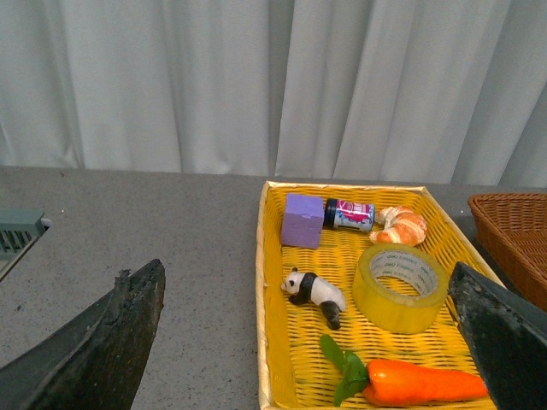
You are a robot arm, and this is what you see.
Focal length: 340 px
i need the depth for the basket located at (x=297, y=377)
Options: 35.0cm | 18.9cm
35.0cm
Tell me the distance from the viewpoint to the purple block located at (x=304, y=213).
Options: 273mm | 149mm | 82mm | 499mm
499mm
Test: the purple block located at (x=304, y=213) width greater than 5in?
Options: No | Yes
No
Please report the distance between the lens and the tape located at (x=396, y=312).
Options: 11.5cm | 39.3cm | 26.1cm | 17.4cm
39.3cm
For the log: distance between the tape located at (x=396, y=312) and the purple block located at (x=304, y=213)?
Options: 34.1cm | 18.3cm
18.3cm
